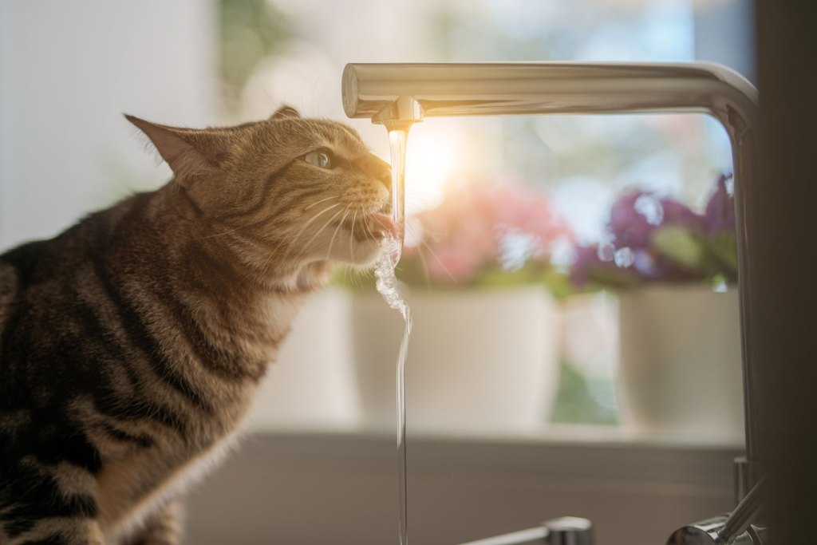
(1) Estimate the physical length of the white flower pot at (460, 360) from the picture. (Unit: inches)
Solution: 5.2 inches
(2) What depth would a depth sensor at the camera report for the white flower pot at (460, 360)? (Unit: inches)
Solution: 33.1 inches
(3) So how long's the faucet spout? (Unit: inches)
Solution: 8.1 inches
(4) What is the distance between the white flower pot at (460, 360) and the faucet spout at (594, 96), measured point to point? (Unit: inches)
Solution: 11.2 inches
